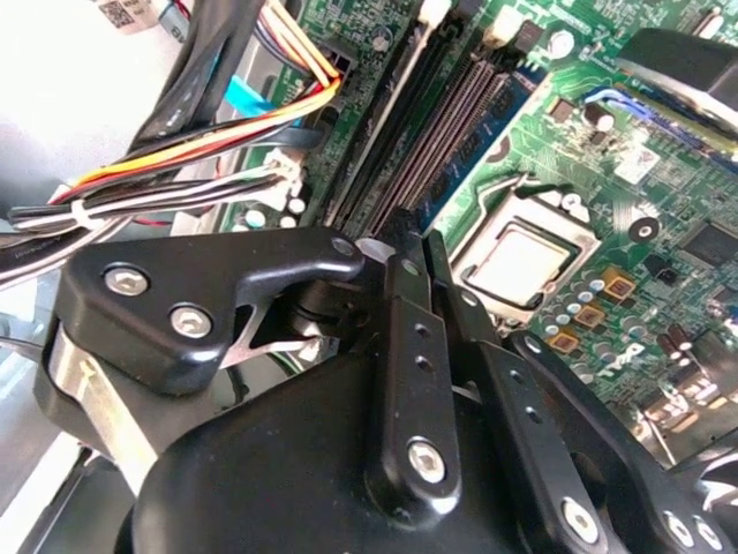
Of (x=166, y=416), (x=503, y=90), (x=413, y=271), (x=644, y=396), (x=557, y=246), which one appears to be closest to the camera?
(x=166, y=416)

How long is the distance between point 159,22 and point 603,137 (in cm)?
14.8

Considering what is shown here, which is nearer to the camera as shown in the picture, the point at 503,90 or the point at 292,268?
the point at 292,268

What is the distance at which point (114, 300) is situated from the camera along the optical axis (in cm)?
7.0

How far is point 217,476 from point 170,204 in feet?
0.31

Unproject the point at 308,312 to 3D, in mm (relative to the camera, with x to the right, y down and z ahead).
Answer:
(-15, 10, 114)

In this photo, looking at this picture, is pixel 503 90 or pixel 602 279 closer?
pixel 503 90

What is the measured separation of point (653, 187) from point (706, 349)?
9.2 cm

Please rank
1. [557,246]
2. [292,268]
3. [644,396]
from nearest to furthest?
[292,268] → [557,246] → [644,396]

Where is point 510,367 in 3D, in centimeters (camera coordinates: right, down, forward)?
(3.1, 2.0, 9.9)

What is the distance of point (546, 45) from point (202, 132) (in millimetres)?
113

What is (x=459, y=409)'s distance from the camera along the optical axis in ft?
0.30

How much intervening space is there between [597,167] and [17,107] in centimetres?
22.9

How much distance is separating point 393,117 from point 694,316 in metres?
0.17

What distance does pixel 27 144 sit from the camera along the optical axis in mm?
189

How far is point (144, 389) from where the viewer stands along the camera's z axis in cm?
7.2

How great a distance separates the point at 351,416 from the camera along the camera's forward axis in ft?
0.25

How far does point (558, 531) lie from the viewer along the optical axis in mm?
64

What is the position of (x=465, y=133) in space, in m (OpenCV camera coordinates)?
(0.035, -0.050, 0.161)

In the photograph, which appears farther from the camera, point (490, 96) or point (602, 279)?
point (602, 279)

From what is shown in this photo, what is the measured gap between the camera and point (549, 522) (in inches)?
2.56

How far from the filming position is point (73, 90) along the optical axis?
0.18m

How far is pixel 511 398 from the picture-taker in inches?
3.47
